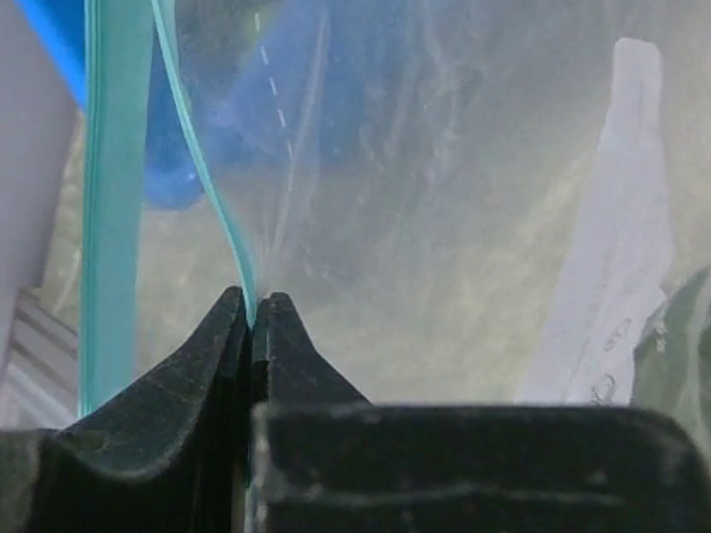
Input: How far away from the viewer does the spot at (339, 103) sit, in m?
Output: The spot at (339, 103) sits about 0.344 metres away.
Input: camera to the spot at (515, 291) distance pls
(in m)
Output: I'd say 0.362 metres.
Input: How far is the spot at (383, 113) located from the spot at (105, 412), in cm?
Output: roughly 28.6 centimetres
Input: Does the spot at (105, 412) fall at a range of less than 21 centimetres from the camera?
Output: Yes.
